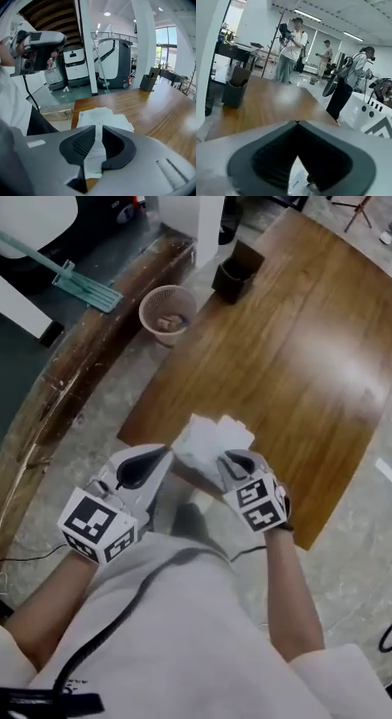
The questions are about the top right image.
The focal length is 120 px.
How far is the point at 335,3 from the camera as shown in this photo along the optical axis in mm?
2759

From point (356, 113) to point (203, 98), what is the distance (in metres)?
2.441

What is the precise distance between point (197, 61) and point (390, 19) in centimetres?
429.0

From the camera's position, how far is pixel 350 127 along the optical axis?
234.8 centimetres

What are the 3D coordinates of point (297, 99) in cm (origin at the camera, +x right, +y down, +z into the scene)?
(2.8, 1.2, 85.6)

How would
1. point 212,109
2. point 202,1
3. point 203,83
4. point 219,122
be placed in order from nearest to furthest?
1. point 219,122
2. point 202,1
3. point 203,83
4. point 212,109

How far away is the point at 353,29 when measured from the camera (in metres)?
3.818

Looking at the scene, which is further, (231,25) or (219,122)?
(231,25)

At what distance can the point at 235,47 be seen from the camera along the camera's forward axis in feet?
4.138

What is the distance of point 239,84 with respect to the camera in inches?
20.44

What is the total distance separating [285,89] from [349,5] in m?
3.391

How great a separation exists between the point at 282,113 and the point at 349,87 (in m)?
1.534

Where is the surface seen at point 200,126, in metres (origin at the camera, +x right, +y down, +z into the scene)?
(-0.970, 0.359, 1.153)

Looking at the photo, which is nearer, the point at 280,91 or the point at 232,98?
the point at 232,98

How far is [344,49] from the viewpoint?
13.889 ft

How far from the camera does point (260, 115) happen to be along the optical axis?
54.1 centimetres

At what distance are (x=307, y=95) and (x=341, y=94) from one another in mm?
1113

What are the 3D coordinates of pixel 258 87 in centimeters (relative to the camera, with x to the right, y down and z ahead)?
(-23.8, -6.4, 80.7)

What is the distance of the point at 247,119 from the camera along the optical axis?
1.605 feet

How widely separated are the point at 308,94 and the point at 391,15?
11.294 ft

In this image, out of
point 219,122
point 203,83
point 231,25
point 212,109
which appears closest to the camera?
point 219,122

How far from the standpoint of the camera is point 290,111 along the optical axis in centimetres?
67.1

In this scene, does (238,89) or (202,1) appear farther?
(202,1)
